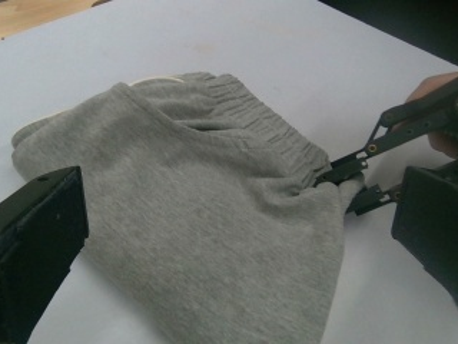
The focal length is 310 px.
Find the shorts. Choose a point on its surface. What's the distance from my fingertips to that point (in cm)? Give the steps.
Where the fingertips would meet: at (233, 177), depth ≈ 11.2 cm
Shorts: at (203, 215), depth ≈ 19.8 cm
Forward = object depth - fingertip depth = 19.8 - 11.2 = 8.6 cm
Right of the fingertips ≈ -1.1 cm
Down from the fingertips ≈ 2.6 cm
Distance = sqrt(forward^2 + right^2 + down^2) = sqrt(8.6^2 + (-1.1)^2 + 2.6^2) = 9.1 cm
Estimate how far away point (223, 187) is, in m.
0.212
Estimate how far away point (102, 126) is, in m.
0.210
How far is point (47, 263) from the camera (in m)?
0.072
